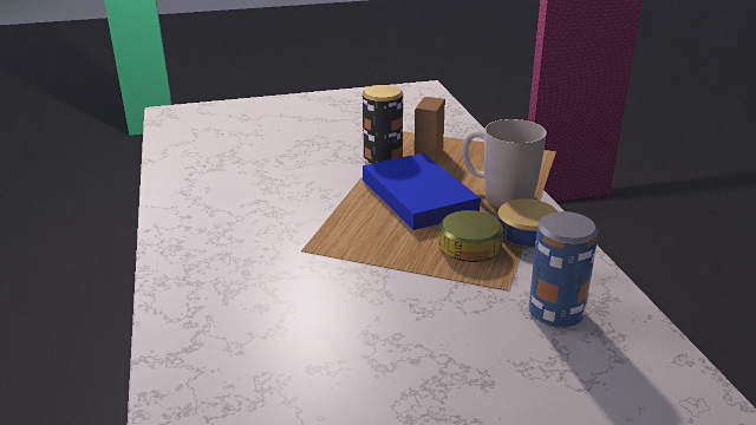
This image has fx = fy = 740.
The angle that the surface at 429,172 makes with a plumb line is 90°.
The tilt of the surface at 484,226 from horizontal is 0°.
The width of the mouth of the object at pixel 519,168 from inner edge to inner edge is 3.4 inches.
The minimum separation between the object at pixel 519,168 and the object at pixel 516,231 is 0.9 inches.
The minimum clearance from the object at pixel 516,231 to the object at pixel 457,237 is 0.2 inches.
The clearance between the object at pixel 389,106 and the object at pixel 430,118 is 0.8 inches.
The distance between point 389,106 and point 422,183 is 5.7 inches.
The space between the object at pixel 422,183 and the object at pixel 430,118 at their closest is 0.8 inches.
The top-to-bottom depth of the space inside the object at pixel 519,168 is 4.1 inches.
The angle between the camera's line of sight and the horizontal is 29°.
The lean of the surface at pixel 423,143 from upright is 0°.
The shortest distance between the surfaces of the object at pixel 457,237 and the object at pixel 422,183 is 1.1 inches.
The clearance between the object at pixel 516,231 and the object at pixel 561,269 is 4.1 inches.
